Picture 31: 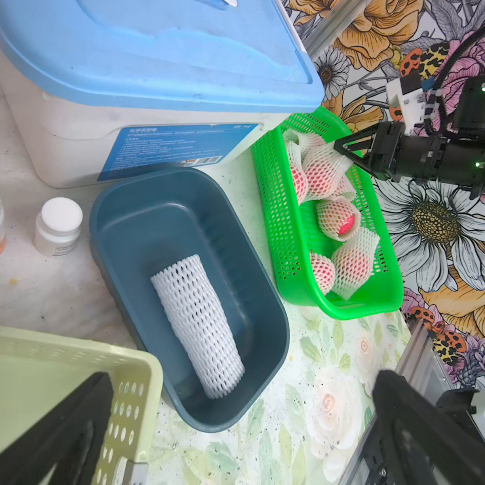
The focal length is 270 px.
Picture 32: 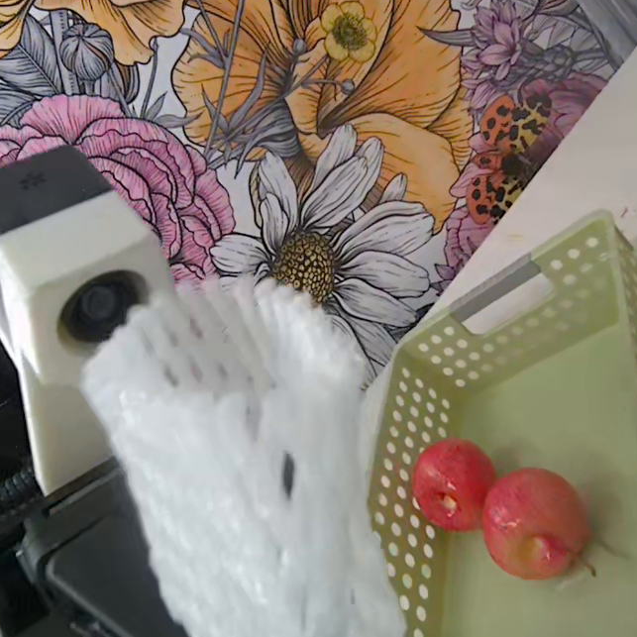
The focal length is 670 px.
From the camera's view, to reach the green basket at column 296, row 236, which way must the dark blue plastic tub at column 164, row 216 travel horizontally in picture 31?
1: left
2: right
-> 2
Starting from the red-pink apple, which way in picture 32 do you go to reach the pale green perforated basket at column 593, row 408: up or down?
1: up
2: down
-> 1
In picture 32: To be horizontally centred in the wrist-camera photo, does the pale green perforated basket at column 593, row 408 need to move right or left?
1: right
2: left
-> 2
